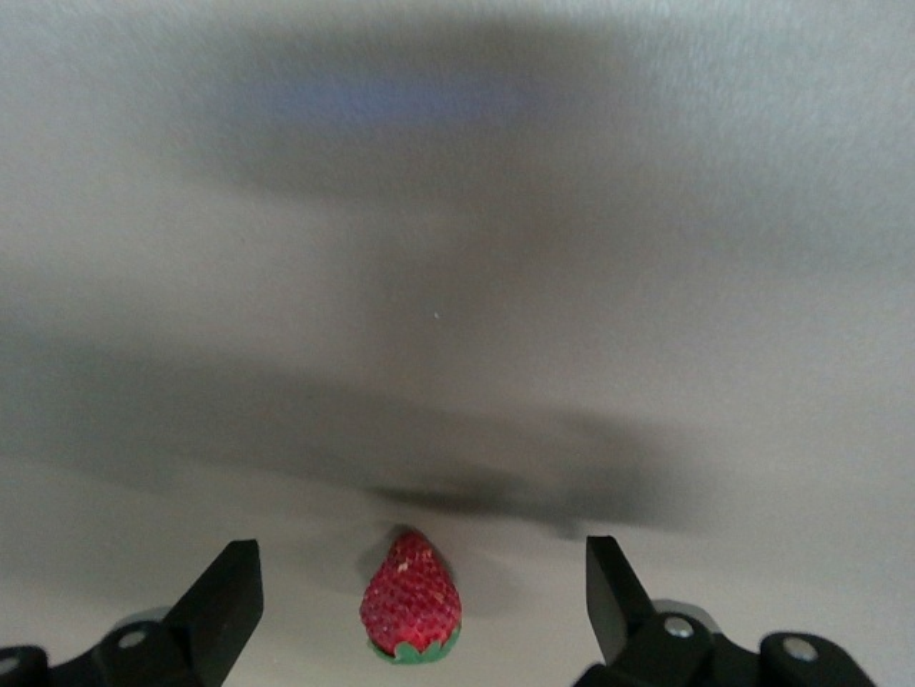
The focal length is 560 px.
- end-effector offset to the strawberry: 0.004 m left; 0.014 m down; 0.005 m back
